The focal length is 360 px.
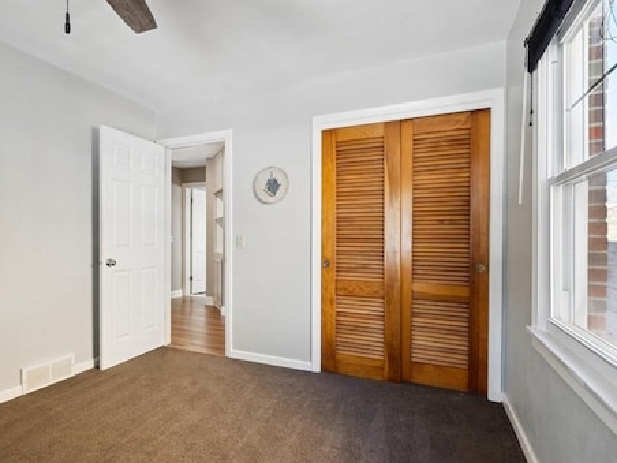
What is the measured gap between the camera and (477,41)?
2639 millimetres

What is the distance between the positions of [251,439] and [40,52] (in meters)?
3.02

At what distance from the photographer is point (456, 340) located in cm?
273

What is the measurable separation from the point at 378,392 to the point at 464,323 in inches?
31.6

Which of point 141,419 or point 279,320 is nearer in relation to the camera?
point 141,419

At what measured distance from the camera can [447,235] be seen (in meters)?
2.74

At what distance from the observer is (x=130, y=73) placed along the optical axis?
9.27 feet

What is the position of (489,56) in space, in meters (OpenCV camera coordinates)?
(1.23, -1.21, 2.68)

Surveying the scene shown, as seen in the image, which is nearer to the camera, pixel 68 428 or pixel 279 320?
pixel 68 428

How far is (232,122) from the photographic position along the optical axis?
3333 millimetres

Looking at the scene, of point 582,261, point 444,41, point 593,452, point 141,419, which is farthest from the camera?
point 444,41

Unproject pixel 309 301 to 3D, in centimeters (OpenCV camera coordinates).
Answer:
(-2, 60, 305)

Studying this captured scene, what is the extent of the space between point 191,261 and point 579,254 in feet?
19.6

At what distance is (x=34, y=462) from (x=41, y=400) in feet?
2.58

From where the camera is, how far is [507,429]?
2.19 m

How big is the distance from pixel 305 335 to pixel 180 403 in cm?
116

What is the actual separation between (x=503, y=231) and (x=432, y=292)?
0.63 meters

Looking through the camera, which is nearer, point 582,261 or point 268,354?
point 582,261

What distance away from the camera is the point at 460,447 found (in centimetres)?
198

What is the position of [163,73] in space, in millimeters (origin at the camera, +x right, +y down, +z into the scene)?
(-1219, -1308, 2856)

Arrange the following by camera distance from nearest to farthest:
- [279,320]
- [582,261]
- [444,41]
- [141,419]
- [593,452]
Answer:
[593,452]
[582,261]
[141,419]
[444,41]
[279,320]

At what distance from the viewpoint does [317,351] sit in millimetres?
3005

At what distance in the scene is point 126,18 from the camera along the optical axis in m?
1.67
